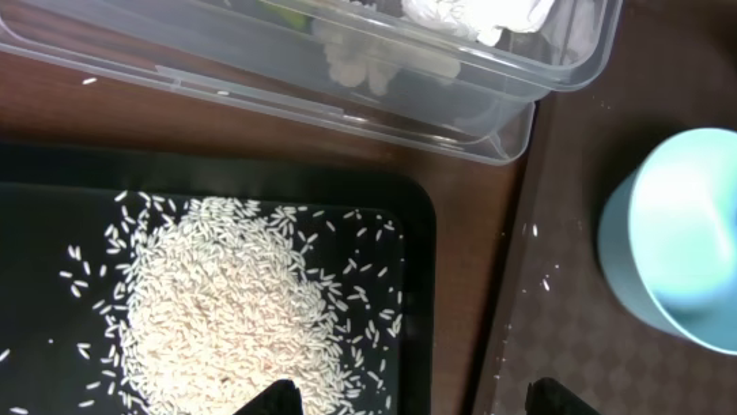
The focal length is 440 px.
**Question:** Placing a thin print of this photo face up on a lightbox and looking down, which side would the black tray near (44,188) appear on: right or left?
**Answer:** Left.

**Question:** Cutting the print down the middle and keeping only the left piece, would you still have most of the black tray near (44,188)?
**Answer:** Yes.

